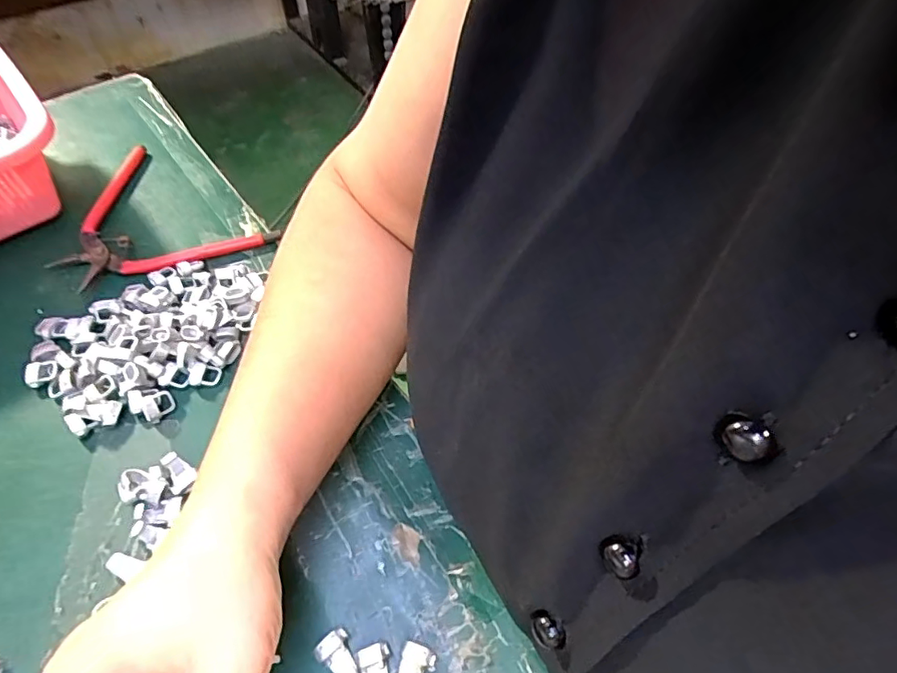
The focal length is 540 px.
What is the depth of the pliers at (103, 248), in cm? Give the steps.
Edges: (136, 146), (270, 244)
Actual size across the view ≈ 11.9 cm
Apparent size = sqrt((270 - 136)^2 + (244 - 146)^2) = 166 px
Depth = focal length * actual size / apparent size = 540 * 11.9 / 166 = 38.7 cm
